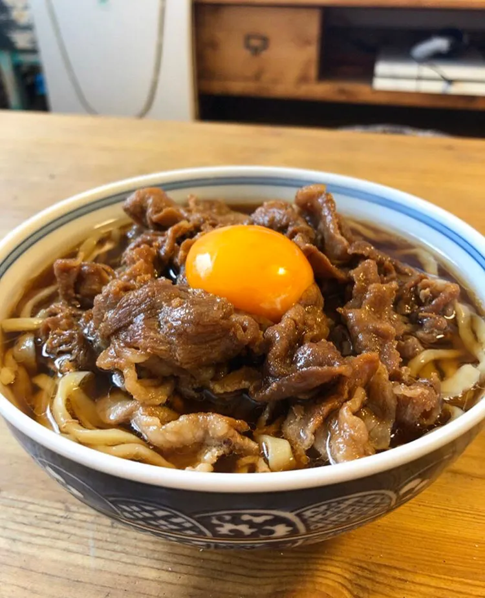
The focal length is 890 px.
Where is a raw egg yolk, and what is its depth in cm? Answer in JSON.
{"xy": [250, 268], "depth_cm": 28.3}
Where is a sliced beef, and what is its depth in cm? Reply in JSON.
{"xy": [180, 325], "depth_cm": 26.1}
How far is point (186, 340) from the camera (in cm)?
25.9
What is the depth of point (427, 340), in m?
0.299
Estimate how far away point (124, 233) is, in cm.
35.1
